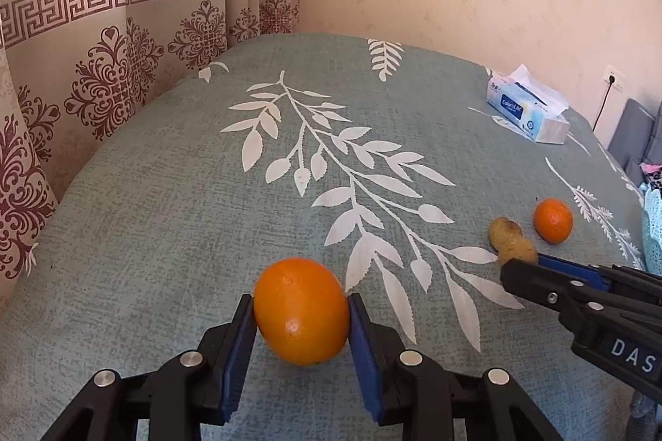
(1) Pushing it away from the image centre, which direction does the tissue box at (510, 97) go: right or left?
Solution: right
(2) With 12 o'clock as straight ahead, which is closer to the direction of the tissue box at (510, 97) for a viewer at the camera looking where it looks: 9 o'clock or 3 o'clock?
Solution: 3 o'clock
